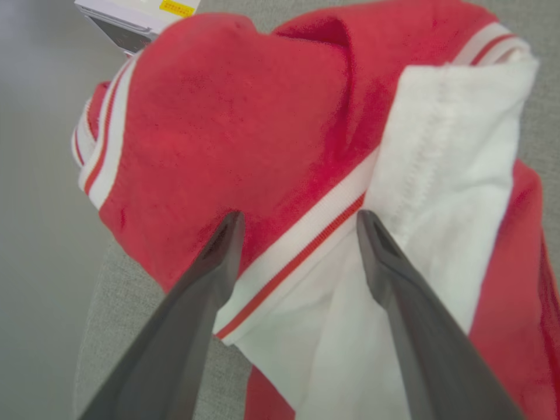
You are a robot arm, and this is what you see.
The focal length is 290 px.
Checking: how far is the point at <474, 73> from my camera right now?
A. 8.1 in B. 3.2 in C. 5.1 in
B

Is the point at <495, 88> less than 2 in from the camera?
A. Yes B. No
B

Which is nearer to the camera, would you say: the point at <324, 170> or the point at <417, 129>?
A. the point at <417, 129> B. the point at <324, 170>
A

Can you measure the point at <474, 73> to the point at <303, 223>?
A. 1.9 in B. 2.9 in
B

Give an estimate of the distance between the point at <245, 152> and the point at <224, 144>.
0.3 in

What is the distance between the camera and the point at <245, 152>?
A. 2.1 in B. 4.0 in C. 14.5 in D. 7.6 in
B

